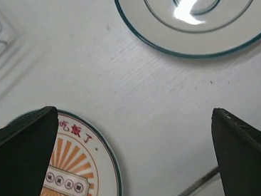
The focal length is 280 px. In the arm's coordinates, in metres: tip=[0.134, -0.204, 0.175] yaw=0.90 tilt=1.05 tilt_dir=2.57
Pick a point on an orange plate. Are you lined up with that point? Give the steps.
Orange plate: at (74, 182)
Spot straight below the gripper: (167, 120)
Error right in the picture: about -0.109 m
Error up in the picture: about -0.071 m
Picture right, in the arm's axes = (cos(yaw), sin(yaw)) = (cos(0.90), sin(0.90)) = (0.622, 0.783)
Picture up, in the arm's axes = (-sin(yaw), cos(yaw)) = (-0.783, 0.622)
Move = error right * picture right + error up * picture up = -0.109 * (0.622, 0.783) + (-0.071) * (-0.783, 0.622) = (-0.012, -0.130) m
New position = tip + move = (0.134, -0.204) + (-0.012, -0.130) = (0.122, -0.334) m
Distance to move = sqrt((-0.012)^2 + (-0.130)^2) = 0.131 m
Lined up (within 0.02 m)? 0.131 >= 0.02, so no
